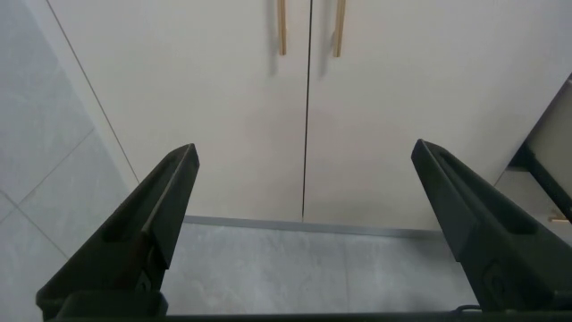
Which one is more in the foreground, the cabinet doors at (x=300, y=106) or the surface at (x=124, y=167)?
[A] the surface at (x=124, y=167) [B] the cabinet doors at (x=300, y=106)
B
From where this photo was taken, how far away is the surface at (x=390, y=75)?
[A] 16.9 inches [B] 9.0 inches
A
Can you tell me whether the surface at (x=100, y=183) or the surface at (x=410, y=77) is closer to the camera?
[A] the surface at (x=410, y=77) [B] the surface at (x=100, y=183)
A
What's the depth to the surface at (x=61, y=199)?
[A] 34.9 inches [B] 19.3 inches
B
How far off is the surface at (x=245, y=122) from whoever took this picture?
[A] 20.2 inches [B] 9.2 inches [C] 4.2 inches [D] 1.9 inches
A
